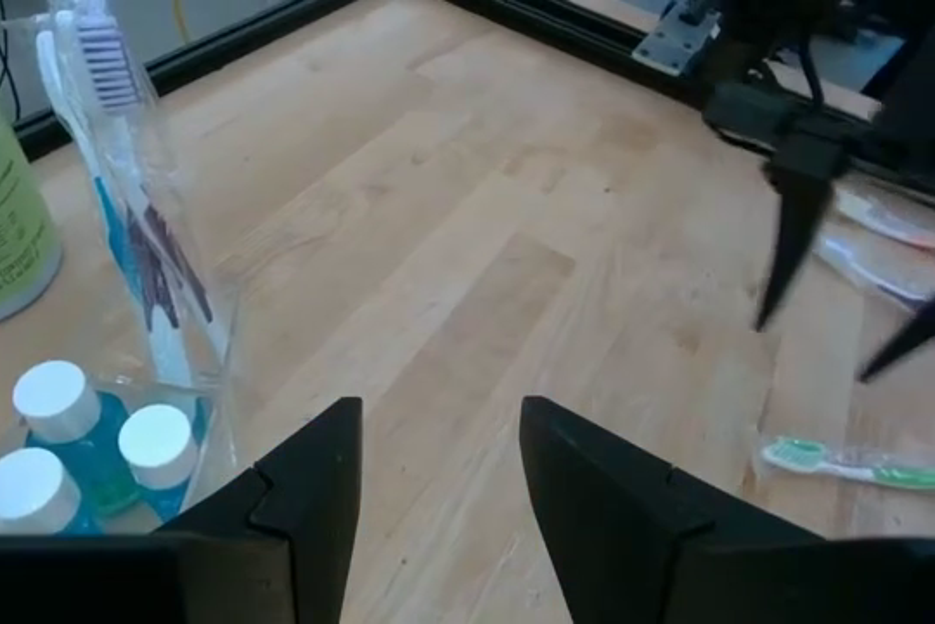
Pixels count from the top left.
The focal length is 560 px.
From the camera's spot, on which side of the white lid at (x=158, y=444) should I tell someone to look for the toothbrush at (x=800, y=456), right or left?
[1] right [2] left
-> [1] right
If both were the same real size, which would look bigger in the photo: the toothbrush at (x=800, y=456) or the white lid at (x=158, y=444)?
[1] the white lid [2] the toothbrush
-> [1] the white lid
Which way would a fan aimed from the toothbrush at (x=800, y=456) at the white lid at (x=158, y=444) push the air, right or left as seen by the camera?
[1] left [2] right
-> [1] left
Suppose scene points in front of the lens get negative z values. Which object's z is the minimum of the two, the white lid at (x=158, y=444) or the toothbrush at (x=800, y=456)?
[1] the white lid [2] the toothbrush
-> [2] the toothbrush
